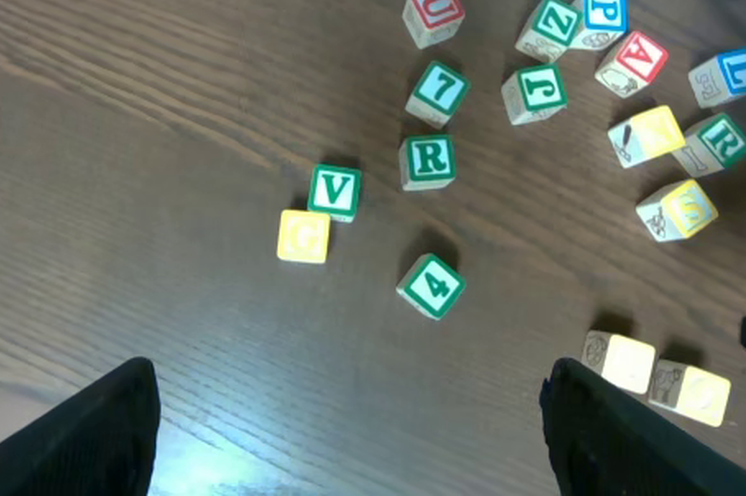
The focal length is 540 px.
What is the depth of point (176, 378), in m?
0.343
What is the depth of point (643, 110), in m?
0.389
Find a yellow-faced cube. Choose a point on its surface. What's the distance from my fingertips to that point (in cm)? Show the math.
Where the fingertips would meet: at (341, 389), depth ≈ 9.5 cm
Yellow-faced cube: at (304, 225), depth ≈ 33.2 cm
Ahead = object depth - fingertip depth = 33.2 - 9.5 = 23.7 cm
Right of the fingertips ≈ -2.5 cm
Down from the fingertips ≈ -1.8 cm
Distance = √(ahead² + right² + down²) = √(23.7² + (-2.5)² + (-1.8)²) = 23.9 cm
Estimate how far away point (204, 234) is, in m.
0.358
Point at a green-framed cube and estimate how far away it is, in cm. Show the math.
Location: (334, 197)
Edge pixels: (330, 216), (339, 166)
Apparent size = √((339 - 330)² + (216 - 166)²) = 51 px
Real size ≈ 3.2 cm
Distance from the camera = focal length · real size / apparent size = 540 · 3.2 / 51 = 33.9 cm
